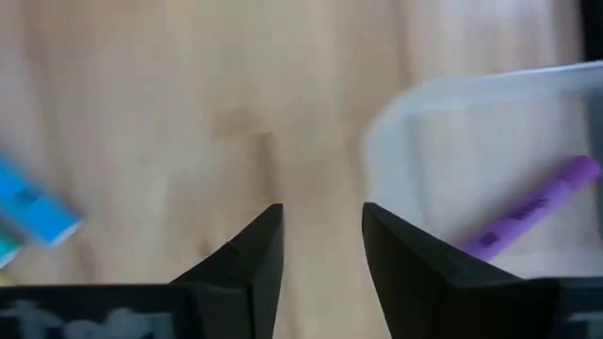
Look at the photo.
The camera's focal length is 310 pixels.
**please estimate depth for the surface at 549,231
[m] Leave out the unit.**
0.216

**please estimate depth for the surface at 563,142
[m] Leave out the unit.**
0.216

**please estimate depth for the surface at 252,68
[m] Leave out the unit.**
0.185

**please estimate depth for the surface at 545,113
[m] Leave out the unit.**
0.214

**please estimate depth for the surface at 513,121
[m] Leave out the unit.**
0.212

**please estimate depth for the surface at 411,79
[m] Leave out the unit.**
0.200

